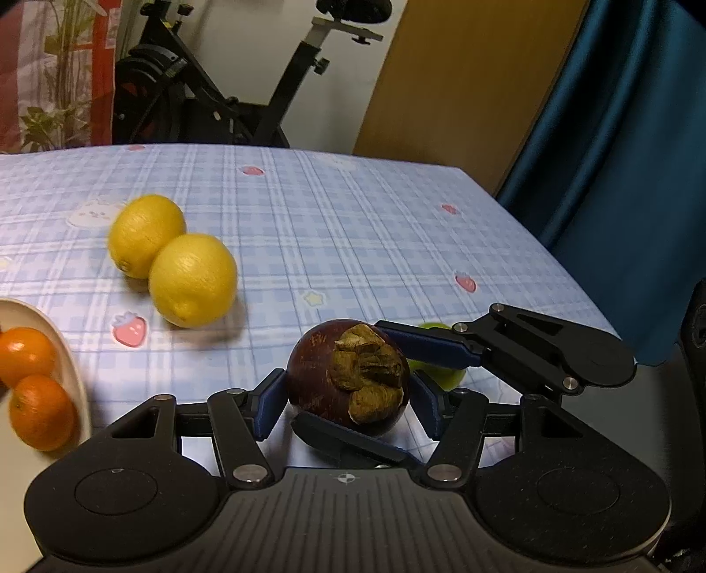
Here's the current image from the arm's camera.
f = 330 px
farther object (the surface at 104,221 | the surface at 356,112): the surface at 356,112
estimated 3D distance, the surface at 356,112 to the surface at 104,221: 119.8 cm
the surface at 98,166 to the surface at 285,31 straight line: 119.4 cm
